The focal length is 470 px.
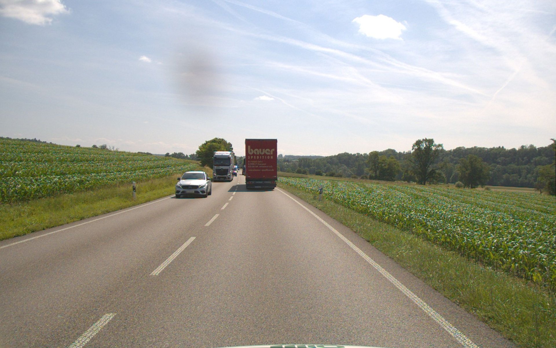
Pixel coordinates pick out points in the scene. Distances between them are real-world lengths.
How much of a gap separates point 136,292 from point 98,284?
77 cm

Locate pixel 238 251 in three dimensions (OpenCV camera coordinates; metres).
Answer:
(-0.84, 1.46, 8.90)

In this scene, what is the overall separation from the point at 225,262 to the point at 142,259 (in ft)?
4.97

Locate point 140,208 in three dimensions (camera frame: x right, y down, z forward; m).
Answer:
(-5.69, 1.44, 18.72)

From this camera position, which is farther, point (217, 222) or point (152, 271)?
point (217, 222)

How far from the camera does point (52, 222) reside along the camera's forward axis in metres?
12.9

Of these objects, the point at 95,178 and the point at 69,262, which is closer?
the point at 69,262

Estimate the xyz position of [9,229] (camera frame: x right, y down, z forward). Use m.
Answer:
(-6.44, 1.31, 11.01)

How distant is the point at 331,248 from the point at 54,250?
5.36 metres

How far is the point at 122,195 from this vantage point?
2557 cm

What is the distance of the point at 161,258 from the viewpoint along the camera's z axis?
325 inches

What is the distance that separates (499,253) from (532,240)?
189 centimetres

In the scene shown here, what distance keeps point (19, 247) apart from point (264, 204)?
514 inches

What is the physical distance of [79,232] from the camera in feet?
37.9

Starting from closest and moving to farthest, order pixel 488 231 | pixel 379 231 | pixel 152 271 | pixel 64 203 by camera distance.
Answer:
1. pixel 152 271
2. pixel 379 231
3. pixel 488 231
4. pixel 64 203

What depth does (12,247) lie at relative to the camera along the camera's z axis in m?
9.34

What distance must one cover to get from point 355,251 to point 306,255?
42.5 inches

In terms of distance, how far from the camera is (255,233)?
38.3ft

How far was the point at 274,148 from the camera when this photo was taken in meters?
36.8

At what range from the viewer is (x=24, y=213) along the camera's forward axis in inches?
591

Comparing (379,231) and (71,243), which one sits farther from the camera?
(379,231)

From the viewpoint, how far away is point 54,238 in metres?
10.6

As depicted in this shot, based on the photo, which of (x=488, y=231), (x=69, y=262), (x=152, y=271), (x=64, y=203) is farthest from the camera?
(x=64, y=203)
